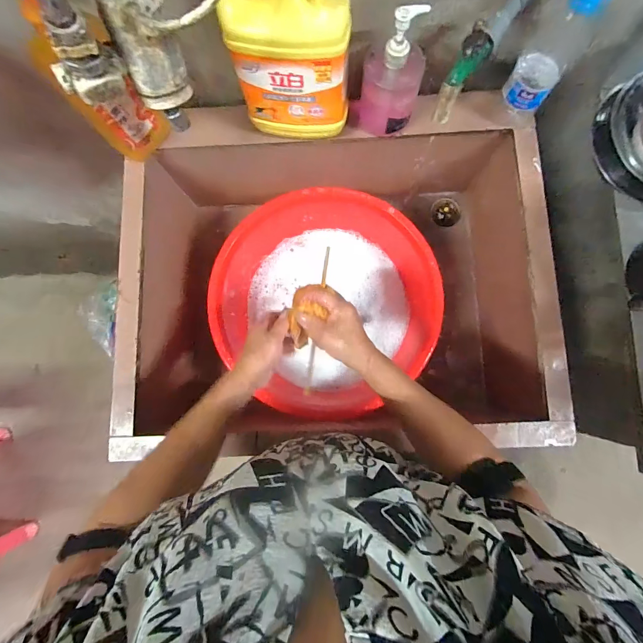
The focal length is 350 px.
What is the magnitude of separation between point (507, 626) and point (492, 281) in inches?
22.85

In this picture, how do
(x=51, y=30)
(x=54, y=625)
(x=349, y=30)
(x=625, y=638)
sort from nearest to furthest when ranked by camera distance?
(x=625, y=638) → (x=54, y=625) → (x=51, y=30) → (x=349, y=30)

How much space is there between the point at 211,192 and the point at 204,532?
0.626 metres

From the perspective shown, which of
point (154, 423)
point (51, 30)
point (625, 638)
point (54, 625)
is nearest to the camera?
point (625, 638)

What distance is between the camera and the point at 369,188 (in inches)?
28.90

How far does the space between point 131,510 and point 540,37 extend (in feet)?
2.515

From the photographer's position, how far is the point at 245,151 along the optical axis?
661 millimetres

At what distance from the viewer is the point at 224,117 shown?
24.28 inches

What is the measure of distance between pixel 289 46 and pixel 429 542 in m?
0.499

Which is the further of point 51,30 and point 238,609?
point 51,30

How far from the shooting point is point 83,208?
44.99 inches

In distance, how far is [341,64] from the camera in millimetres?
421

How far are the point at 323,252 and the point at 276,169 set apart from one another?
19.3cm

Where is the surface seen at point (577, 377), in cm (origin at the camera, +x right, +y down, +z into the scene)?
(46.9, 10.1, 63.1)

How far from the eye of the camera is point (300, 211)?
67.0cm

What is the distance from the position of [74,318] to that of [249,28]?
66.15 inches

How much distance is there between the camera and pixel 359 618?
0.616ft

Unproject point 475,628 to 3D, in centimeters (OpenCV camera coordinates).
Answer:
(8.1, 16.0, 18.4)

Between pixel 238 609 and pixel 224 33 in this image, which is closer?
pixel 238 609

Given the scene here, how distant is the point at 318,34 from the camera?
0.383m

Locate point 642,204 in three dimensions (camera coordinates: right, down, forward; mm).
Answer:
(473, -174, 502)

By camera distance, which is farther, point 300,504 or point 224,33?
point 224,33

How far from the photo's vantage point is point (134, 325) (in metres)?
0.545
